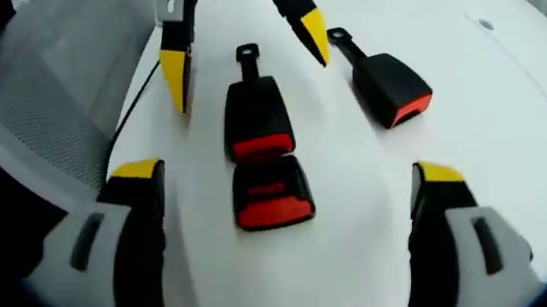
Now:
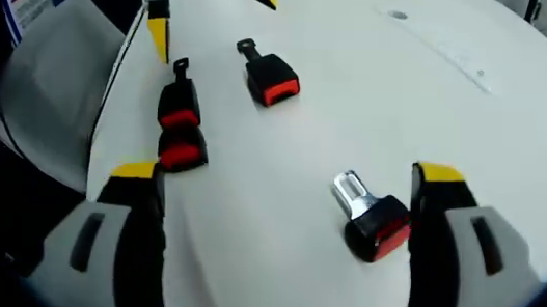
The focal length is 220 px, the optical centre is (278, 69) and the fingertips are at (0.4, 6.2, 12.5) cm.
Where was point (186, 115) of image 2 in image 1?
[280, 141]
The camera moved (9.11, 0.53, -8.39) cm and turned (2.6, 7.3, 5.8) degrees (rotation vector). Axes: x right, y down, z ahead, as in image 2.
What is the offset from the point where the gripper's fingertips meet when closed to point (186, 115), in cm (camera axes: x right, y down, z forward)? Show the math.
Match in image 1: (280, 141)
Lens distortion: too large to triangulate
Depth by eye ≈ 23.0 cm
Right of the camera ≈ -10.5 cm
Down from the camera ≈ 5.3 cm
Offset = (right, down, depth) - fingertips = (-10.5, 5.3, 23.0) - (0.4, 6.2, 12.5) = (-10.9, -0.9, 10.5) cm
Is that point where the fingertips would close? no
